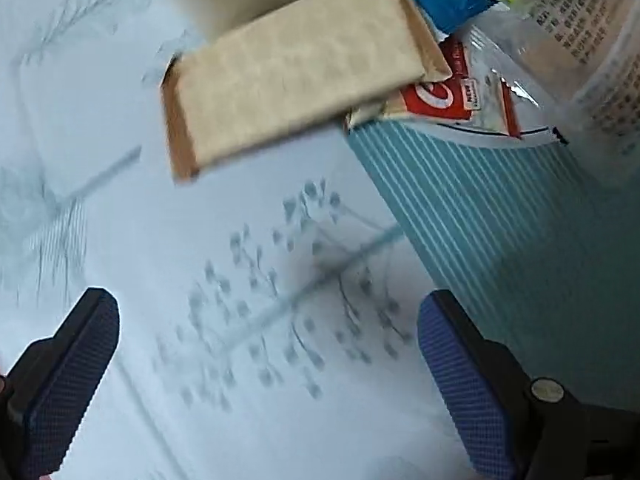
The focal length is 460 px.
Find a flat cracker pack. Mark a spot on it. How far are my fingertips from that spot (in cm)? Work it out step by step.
Where the fingertips would meet: pixel (260, 293), depth ≈ 13.1 cm
Flat cracker pack: pixel (301, 66), depth ≈ 19.5 cm
Ahead = object depth - fingertip depth = 19.5 - 13.1 = 6.4 cm
Right of the fingertips ≈ 1.8 cm
Down from the fingertips ≈ -8.1 cm
Total distance = √(ahead² + right² + down²) = √(6.4² + 1.8² + (-8.1)²) = 10.5 cm
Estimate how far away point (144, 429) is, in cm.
18.9
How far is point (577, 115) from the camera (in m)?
0.176
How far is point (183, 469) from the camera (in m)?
0.180
